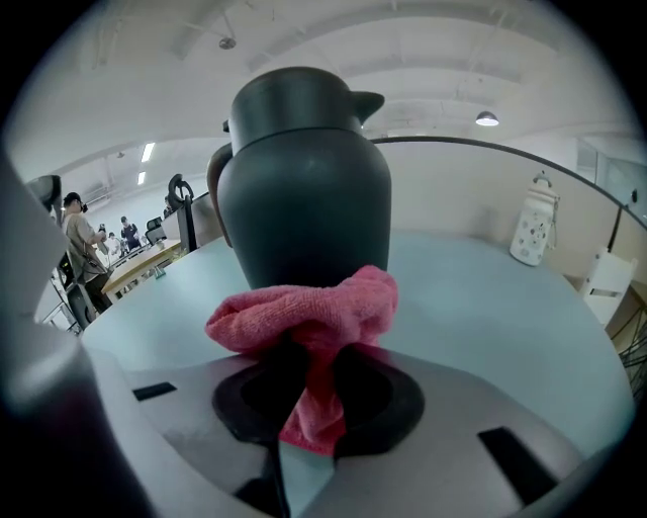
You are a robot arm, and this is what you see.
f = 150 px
- What distance separates the surface at (451, 284) from the camera?
- 19.1 cm
- So how far away from us is the surface at (464, 283) in this picture?
- 18.6 cm
- For the surface at (446, 198) and the surface at (423, 257), how much farther from the camera is the first?
- 4.4 cm
- Find the depth of the surface at (198, 342).
- 15.9 cm
- How far away does the surface at (401, 173) sit from the point where this was shot?
- 33.1 cm
- Please tell me the depth of the surface at (217, 300) as seen from the camera.
- 23.9 cm
